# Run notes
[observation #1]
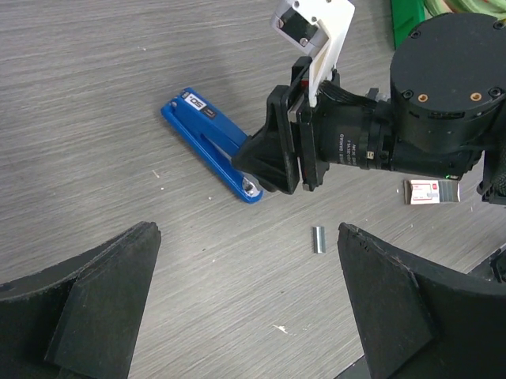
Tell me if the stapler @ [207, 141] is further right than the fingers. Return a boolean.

False

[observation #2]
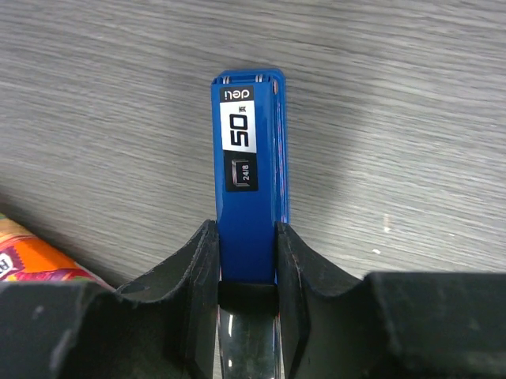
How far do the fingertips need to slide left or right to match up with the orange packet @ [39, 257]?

Best guess: 13.0 cm left.

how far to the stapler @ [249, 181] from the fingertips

3.4 cm away.

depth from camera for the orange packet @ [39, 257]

I'd say 19.2 cm.

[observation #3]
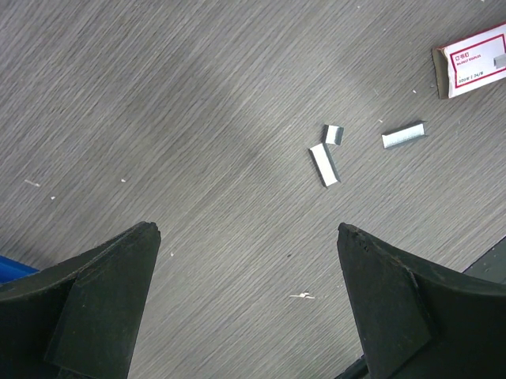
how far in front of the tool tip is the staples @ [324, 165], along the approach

About 9.5 cm.

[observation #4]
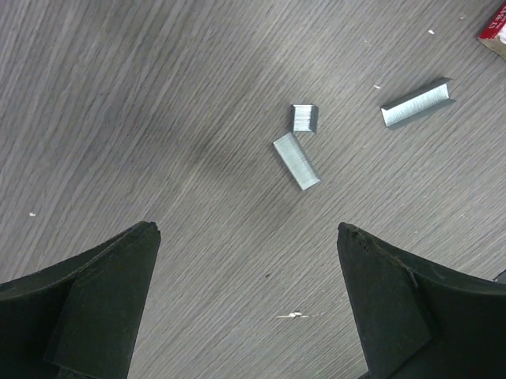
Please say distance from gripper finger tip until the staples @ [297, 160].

Looks like 5.2 cm.

